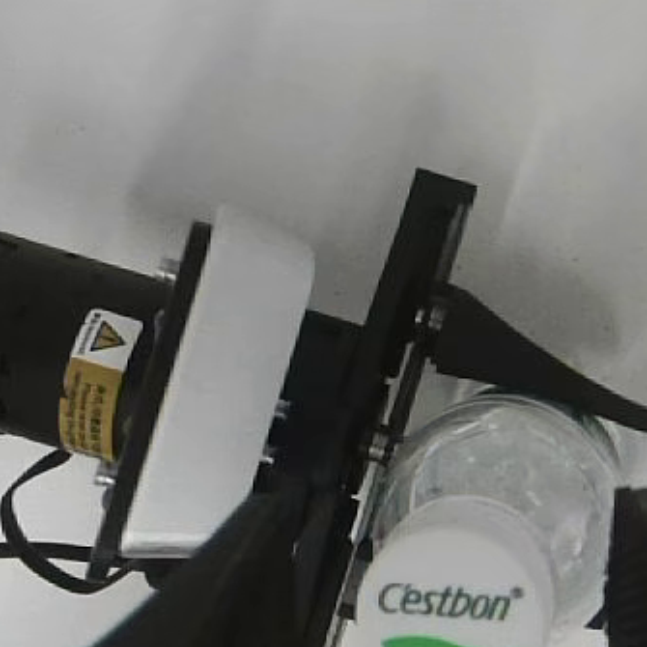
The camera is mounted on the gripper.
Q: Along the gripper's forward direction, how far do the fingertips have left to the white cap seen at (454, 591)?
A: 1.8 cm
